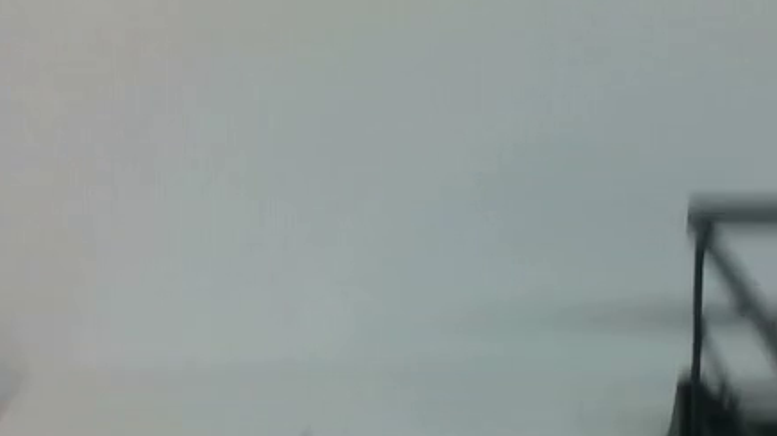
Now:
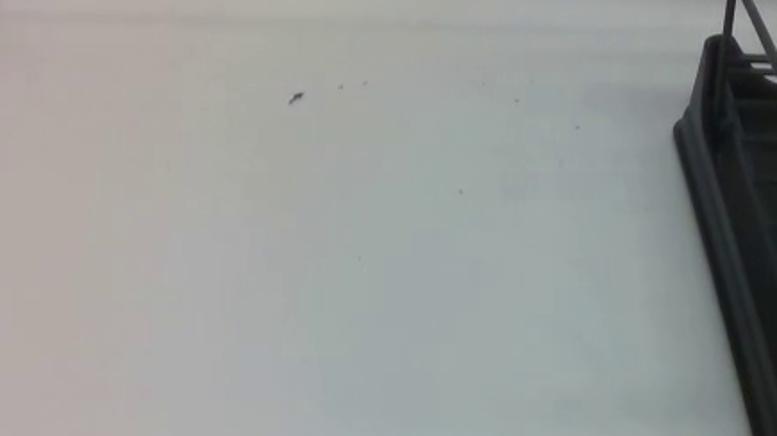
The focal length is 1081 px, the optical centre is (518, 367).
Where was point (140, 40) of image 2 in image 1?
[172, 414]
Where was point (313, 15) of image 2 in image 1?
[331, 381]
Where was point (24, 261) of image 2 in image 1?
out of view
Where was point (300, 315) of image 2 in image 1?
out of view
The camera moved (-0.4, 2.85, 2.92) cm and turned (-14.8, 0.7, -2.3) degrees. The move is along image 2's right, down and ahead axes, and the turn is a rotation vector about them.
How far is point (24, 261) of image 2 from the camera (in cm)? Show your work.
Match in image 1: out of view, so can't triangulate
Estimated depth ≈ 39.0 cm
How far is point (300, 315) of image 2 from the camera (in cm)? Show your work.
Match in image 1: out of view, so can't triangulate
Estimated depth ≈ 37.6 cm
